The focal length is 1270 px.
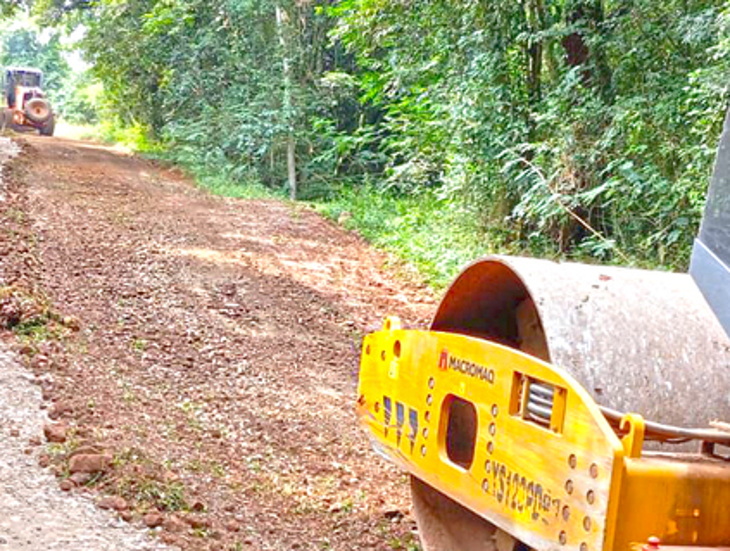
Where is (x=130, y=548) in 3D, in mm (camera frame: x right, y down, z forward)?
(-909, 1058, 4903)

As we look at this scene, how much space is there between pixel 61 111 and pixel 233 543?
64.2m

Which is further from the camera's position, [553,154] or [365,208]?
[365,208]

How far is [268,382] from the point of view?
27.0 feet

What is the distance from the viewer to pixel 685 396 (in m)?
4.25

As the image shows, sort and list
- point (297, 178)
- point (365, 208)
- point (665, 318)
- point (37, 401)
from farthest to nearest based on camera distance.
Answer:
1. point (297, 178)
2. point (365, 208)
3. point (37, 401)
4. point (665, 318)

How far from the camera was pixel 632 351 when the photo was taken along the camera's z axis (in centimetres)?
430

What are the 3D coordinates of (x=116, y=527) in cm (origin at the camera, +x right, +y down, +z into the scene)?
(-100, 102, 510)

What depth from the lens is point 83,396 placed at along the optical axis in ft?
22.9

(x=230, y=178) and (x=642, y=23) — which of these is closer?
(x=642, y=23)

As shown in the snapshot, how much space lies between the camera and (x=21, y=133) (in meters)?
39.2

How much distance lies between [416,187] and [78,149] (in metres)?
15.5

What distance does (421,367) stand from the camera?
505cm

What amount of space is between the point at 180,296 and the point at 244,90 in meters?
17.3

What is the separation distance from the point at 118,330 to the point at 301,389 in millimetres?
1646

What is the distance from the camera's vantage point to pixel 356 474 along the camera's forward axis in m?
6.47

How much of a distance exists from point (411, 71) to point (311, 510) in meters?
11.2

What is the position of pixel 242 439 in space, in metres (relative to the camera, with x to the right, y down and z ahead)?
(-0.66, 0.88, 6.82)

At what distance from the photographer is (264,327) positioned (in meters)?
9.98

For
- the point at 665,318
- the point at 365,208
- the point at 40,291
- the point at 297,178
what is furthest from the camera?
the point at 297,178

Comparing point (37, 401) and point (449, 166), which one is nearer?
point (37, 401)

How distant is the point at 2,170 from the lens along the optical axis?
21336mm

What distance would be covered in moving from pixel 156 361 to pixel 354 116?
17.8 m
